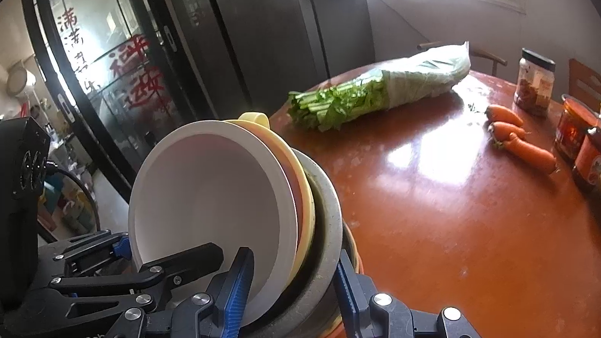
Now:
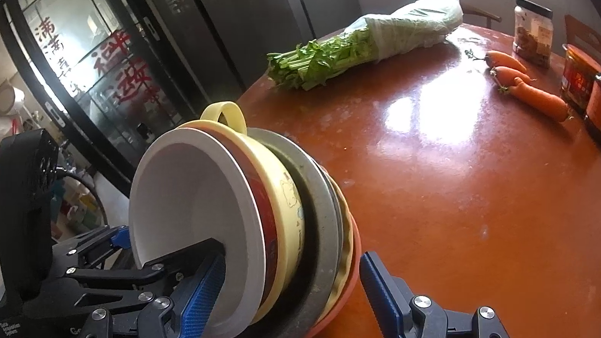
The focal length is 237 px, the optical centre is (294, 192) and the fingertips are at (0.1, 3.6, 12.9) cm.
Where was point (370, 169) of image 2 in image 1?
[373, 213]
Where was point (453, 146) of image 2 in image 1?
[446, 197]
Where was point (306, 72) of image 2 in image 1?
[324, 116]
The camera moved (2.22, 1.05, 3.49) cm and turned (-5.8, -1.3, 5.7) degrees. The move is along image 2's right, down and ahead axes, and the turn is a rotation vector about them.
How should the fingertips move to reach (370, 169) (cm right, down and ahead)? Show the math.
Same point in image 1: (373, 213)
Lens distortion: too large to triangulate
Depth by eye ~ 20.8 cm
Right of the camera ~ 6.9 cm
Down from the camera ~ -2.2 cm
From the fingertips = (right, down, depth) - fingertips = (6.9, -2.2, 20.8) - (0.1, 3.6, 12.9) = (6.8, -5.8, 7.9) cm
Would closing now pinch that exact spot? no
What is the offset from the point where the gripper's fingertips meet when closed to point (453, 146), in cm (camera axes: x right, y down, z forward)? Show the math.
Same point in image 1: (446, 197)
Lens distortion: too large to triangulate
Depth by eye ~ 19.2 cm
Right of the camera ~ 15.7 cm
Down from the camera ~ -4.6 cm
From the fingertips = (right, down, depth) - fingertips = (15.7, -4.6, 19.2) - (0.1, 3.6, 12.9) = (15.6, -8.2, 6.3) cm
Would closing now pinch that exact spot? no
